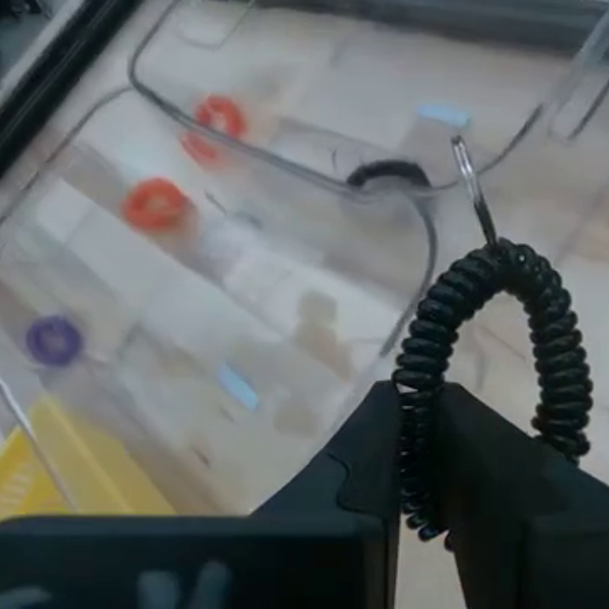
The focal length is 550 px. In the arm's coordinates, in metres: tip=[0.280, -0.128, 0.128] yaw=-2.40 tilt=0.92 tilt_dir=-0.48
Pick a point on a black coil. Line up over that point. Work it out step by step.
Black coil: at (501, 268)
Spot straight below the gripper: (537, 503)
Offset right in the image ≈ 0.021 m (measured parallel to the ground, though from here the point appears left of the landing spot)
Offset up in the image ≈ 0.019 m
Image right, in the arm's axes = (cos(yaw), sin(yaw)) = (cos(-2.40), sin(-2.40)) = (-0.737, -0.675)
Image up, in the arm's axes = (-sin(yaw), cos(yaw)) = (0.675, -0.737)
Move = offset right × image right + offset up × image up = 0.021 × (-0.737, -0.675) + 0.019 × (0.675, -0.737) = (-0.003, -0.028) m
Goal = tip + move = (0.280, -0.128) + (-0.003, -0.028) = (0.277, -0.156) m
Distance to move = √((-0.003)² + (-0.028)²) = 0.028 m
Lined up before moving (within 0.02 m)? 0.028 ≥ 0.02, so no
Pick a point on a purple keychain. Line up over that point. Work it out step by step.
Purple keychain: at (53, 340)
Spot straight below the gripper: (537, 503)
Offset right in the image ≈ -0.334 m
Offset up in the image ≈ 0.135 m
Image right, in the arm's axes = (cos(yaw), sin(yaw)) = (cos(-2.40), sin(-2.40)) = (-0.737, -0.675)
Image up, in the arm's axes = (-sin(yaw), cos(yaw)) = (0.675, -0.737)
Move = offset right × image right + offset up × image up = -0.334 × (-0.737, -0.675) + 0.135 × (0.675, -0.737) = (0.337, 0.126) m
Goal = tip + move = (0.280, -0.128) + (0.337, 0.126) = (0.617, -0.002) m
Distance to move = √(0.337² + 0.126²) = 0.360 m
Lined up before moving (within 0.02 m)? 0.360 ≥ 0.02, so no
